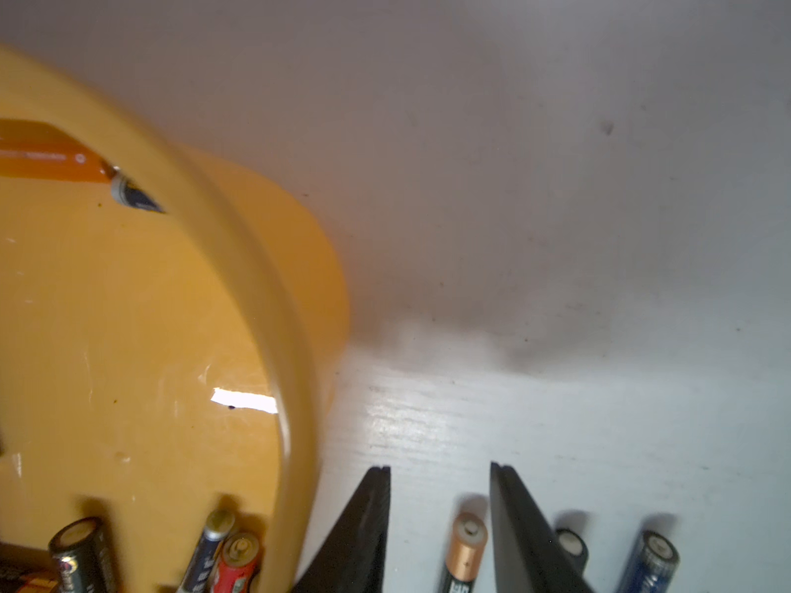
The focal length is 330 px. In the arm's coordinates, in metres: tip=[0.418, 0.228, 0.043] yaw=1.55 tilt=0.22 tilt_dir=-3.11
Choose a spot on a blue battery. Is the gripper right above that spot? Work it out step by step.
Blue battery: pixel (655, 559)
Spot straight below the gripper: (437, 419)
Offset right in the image ≈ 0.084 m
Offset up in the image ≈ -0.050 m
Image right, in the arm's axes = (cos(yaw), sin(yaw)) = (cos(1.55), sin(1.55)) = (0.021, 1.000)
Image up, in the arm's axes = (-sin(yaw), cos(yaw)) = (-1.000, 0.021)
Move = offset right × image right + offset up × image up = 0.084 × (0.021, 1.000) + (-0.050) × (-1.000, 0.021) = (0.052, 0.083) m
Target = tip + move = (0.418, 0.228) + (0.052, 0.083) = (0.470, 0.311) m
Distance to move = √(0.052² + 0.083²) = 0.098 m
Lined up (within 0.02 m)? 0.098 ≥ 0.02, so no
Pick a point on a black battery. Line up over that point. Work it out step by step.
Black battery: pixel (81, 552)
Spot straight below the gripper: (437, 419)
Offset right in the image ≈ -0.132 m
Offset up in the image ≈ -0.046 m
Image right, in the arm's axes = (cos(yaw), sin(yaw)) = (cos(1.55), sin(1.55)) = (0.021, 1.000)
Image up, in the arm's axes = (-sin(yaw), cos(yaw)) = (-1.000, 0.021)
Move = offset right × image right + offset up × image up = -0.132 × (0.021, 1.000) + (-0.046) × (-1.000, 0.021) = (0.043, -0.133) m
Target = tip + move = (0.418, 0.228) + (0.043, -0.133) = (0.461, 0.095) m
Distance to move = √(0.043² + (-0.133)²) = 0.140 m
Already lined up (within 0.02 m)? 0.140 ≥ 0.02, so no
